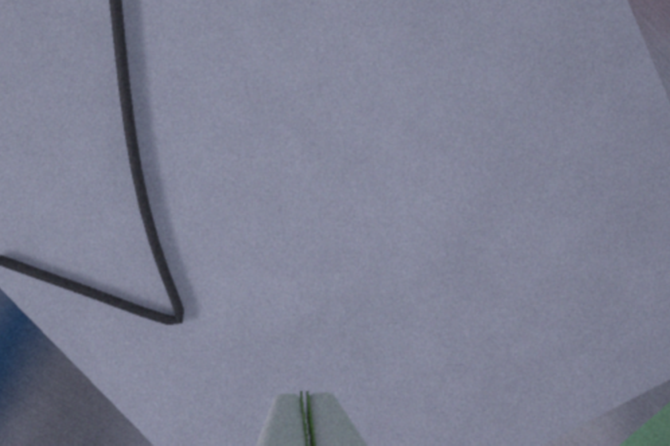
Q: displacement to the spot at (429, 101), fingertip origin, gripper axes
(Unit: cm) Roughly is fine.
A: Right by 8 centimeters, up by 3 centimeters, forward by 19 centimeters
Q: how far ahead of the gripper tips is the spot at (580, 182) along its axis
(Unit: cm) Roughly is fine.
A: 19 centimeters
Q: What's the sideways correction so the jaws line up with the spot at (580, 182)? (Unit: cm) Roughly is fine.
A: Right by 17 centimeters
